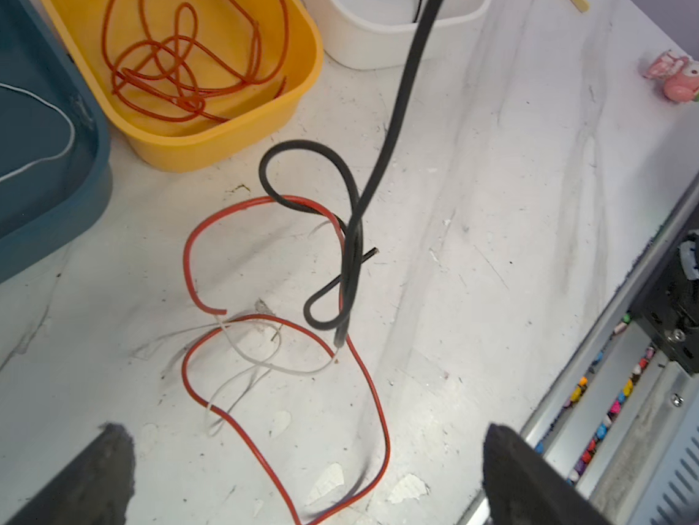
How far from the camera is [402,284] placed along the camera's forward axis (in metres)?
0.34

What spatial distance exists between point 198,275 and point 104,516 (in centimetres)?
22.7

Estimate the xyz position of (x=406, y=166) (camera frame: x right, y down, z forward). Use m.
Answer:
(0.050, -0.081, 0.368)

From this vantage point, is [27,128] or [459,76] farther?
[459,76]

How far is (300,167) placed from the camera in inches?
13.32

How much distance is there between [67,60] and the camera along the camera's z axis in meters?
0.23

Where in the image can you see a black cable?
[350, 234]

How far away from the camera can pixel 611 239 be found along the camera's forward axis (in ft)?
1.35

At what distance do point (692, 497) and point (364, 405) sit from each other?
27.2 cm

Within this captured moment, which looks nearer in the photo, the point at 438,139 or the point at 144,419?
the point at 144,419

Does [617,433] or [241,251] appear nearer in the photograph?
[241,251]

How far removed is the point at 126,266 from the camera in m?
0.28

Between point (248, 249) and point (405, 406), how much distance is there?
0.16m

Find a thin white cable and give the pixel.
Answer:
[245,363]

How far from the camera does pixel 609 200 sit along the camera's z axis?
1.394 feet

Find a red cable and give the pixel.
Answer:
(383, 422)

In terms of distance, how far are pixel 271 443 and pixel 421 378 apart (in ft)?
0.38

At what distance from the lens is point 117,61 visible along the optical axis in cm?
30.3

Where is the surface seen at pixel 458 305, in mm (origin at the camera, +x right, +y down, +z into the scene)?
(86, 30, 349)

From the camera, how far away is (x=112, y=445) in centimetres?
8.2
